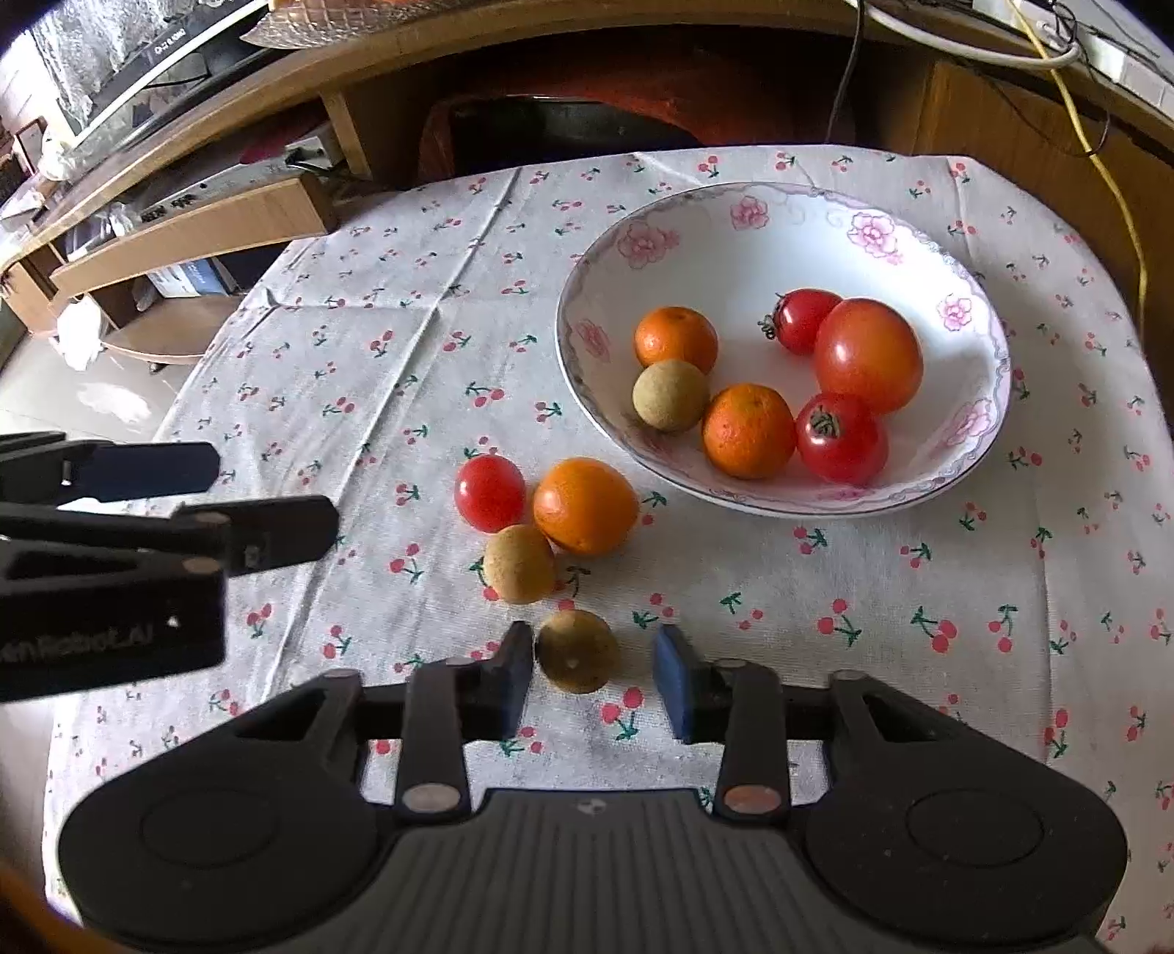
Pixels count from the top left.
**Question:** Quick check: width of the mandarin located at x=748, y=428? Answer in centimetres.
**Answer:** 3.1 cm, roughly.

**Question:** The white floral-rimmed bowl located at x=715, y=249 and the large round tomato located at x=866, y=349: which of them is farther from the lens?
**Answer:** Farther: the white floral-rimmed bowl

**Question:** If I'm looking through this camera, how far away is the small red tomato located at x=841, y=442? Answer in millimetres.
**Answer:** Estimated at 153 mm.

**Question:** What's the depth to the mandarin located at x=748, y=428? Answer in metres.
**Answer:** The depth is 0.167 m.

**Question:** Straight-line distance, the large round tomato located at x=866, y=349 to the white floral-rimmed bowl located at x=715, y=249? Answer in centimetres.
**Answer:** ~10.9 cm

